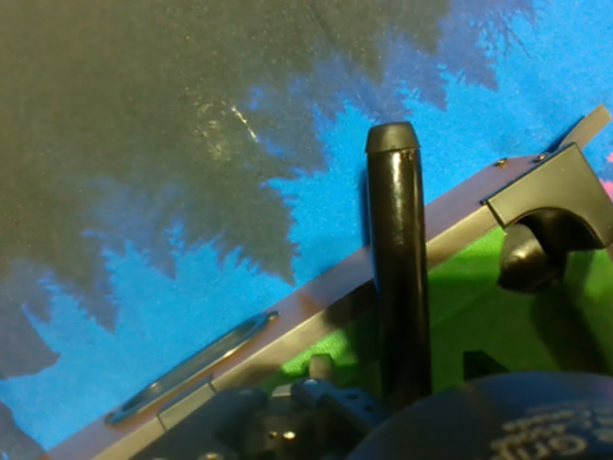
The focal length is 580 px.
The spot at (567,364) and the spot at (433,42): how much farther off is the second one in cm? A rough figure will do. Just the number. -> 4
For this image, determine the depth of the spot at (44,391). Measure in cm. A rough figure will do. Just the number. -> 28
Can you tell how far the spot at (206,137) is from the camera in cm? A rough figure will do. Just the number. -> 28
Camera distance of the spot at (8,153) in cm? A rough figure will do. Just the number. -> 27
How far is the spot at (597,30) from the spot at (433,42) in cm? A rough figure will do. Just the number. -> 8
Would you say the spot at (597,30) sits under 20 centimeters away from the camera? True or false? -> False.
